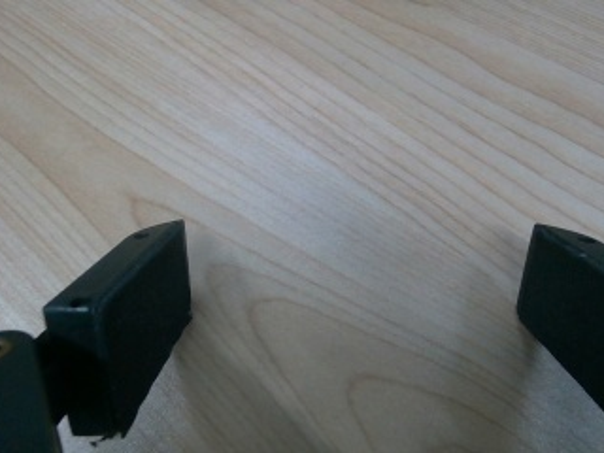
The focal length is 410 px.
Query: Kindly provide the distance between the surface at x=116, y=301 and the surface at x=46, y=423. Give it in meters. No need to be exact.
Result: Just about 0.02 m.
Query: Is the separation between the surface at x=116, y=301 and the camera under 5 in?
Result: yes
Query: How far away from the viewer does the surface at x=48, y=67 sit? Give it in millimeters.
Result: I'd estimate 143 mm.
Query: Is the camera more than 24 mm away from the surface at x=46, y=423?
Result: yes
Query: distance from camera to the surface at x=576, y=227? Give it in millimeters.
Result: The depth is 110 mm.
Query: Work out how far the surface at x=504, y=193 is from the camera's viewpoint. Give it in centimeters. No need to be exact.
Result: Roughly 12 cm from the viewpoint.
